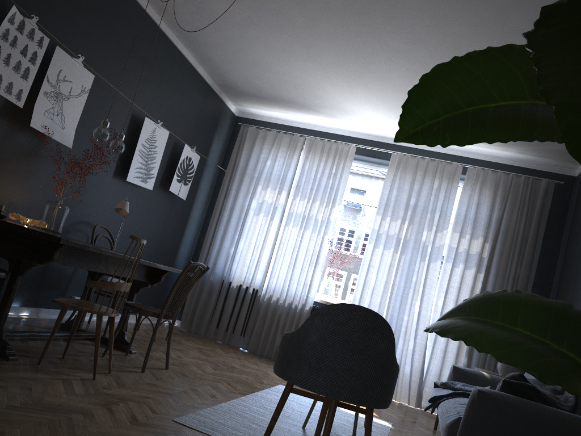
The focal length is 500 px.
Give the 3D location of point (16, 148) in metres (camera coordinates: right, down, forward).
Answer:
(-2.03, -0.58, 3.74)

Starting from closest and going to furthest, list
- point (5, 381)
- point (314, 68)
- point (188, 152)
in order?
point (5, 381) < point (314, 68) < point (188, 152)

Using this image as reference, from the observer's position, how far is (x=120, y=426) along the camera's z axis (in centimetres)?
224

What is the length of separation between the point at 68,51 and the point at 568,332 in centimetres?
431

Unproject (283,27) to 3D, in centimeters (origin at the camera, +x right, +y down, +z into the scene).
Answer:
(-6, -174, 442)

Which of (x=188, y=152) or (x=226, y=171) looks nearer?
(x=188, y=152)

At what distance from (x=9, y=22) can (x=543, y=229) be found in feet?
17.4

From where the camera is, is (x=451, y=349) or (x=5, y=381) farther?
(x=451, y=349)

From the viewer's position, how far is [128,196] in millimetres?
5127

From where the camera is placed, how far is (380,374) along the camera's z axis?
244cm

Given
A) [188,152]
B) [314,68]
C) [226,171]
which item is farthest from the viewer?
[226,171]

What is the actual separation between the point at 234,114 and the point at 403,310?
136 inches

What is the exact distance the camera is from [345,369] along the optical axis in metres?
2.38

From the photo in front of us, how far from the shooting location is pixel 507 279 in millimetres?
5469

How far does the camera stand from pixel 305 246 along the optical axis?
614 cm

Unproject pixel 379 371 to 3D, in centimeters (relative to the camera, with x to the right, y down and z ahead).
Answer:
(43, 70, 243)

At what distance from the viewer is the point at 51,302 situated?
4448 millimetres

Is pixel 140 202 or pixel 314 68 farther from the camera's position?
pixel 140 202

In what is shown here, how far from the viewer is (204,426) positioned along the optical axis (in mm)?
2580

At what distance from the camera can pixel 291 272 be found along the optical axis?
19.9 ft

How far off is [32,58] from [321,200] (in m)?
3.52

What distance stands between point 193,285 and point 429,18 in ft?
8.65

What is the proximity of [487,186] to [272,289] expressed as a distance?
2.79 meters
